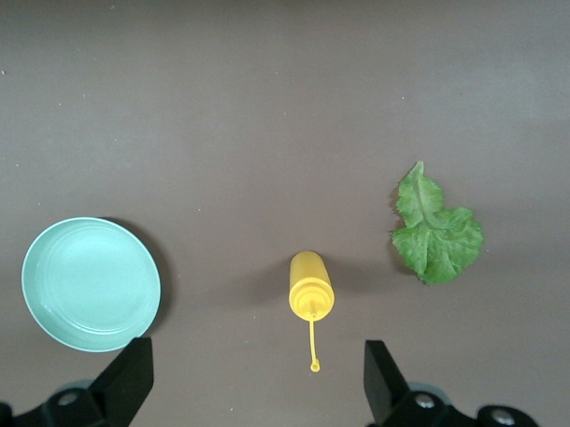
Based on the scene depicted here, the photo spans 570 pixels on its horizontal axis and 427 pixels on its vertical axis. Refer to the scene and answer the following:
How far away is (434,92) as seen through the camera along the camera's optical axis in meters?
0.48

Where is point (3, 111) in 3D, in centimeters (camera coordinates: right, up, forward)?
(-39.4, 14.3, 50.3)

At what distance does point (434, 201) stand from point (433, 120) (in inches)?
4.32

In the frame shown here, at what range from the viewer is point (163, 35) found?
19.05 inches

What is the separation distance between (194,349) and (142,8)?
0.49 metres

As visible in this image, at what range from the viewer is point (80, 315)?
535 millimetres

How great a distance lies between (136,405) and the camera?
0.13 metres

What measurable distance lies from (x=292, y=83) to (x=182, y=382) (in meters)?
0.47

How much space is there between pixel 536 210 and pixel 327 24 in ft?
1.27

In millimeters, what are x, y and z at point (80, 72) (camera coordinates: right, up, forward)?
(-280, 193, 493)

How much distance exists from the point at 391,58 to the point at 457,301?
13.97 inches

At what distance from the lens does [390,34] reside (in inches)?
18.73

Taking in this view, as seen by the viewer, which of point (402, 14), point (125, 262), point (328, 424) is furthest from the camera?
point (328, 424)

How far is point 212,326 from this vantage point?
53.9 centimetres

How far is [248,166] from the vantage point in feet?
1.66

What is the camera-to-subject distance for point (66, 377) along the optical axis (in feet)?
1.83

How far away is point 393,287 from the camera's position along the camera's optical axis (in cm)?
52.3

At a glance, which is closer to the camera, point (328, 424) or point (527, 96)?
point (527, 96)

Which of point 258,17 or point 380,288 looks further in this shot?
point 380,288

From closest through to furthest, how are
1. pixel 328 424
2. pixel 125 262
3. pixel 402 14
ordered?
pixel 402 14 → pixel 125 262 → pixel 328 424

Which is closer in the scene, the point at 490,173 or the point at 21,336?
the point at 490,173

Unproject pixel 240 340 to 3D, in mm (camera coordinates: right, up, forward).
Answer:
(-67, -191, 541)

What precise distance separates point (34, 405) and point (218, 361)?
306mm
